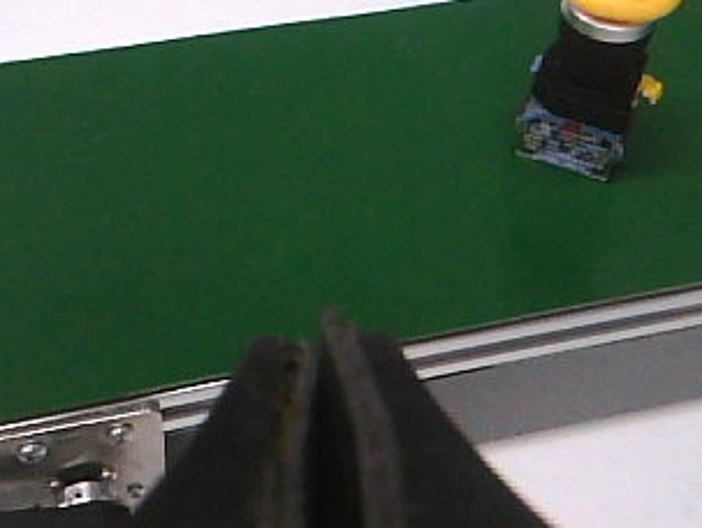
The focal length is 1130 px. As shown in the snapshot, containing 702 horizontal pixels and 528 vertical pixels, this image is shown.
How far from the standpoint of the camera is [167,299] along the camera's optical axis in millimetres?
345

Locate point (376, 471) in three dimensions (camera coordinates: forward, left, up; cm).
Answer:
(9.0, -0.2, -1.6)

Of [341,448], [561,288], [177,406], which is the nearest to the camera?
[341,448]

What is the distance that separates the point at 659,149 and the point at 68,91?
208 mm

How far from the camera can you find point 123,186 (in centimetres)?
37.3

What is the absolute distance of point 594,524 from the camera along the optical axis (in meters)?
0.38

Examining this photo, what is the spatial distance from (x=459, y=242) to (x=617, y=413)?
93 mm

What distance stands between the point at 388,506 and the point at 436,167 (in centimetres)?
30.4

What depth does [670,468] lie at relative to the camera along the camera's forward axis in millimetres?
396

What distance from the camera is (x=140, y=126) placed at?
39.0 cm

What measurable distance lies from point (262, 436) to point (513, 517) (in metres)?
0.02

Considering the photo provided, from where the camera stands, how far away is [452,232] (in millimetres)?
366

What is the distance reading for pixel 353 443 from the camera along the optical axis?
0.321 feet

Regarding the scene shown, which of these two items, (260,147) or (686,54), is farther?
(686,54)

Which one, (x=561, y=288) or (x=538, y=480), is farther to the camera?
(x=538, y=480)

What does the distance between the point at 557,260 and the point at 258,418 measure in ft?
0.89

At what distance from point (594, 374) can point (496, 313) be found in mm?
84

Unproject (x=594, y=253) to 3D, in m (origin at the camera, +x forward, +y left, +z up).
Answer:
(0.363, -0.077, 0.004)

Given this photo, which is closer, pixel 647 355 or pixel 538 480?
pixel 538 480

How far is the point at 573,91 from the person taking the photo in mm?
356

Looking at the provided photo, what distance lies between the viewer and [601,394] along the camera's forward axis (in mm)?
412

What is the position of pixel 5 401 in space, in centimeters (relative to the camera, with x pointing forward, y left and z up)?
(32.1, 9.7, -3.8)

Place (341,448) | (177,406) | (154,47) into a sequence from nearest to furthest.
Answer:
(341,448), (177,406), (154,47)
